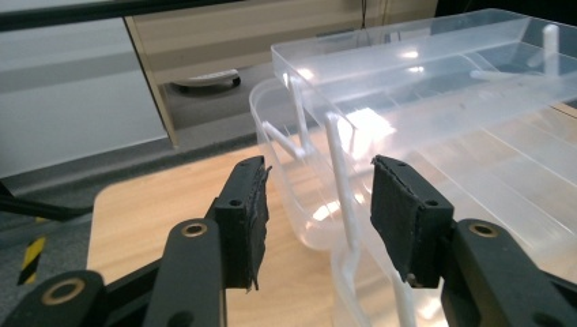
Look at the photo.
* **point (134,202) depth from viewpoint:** 15 in
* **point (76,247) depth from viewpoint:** 40 in
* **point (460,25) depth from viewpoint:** 12 in
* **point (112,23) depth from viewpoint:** 41 in
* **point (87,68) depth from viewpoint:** 43 in
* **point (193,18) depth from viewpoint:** 46 in
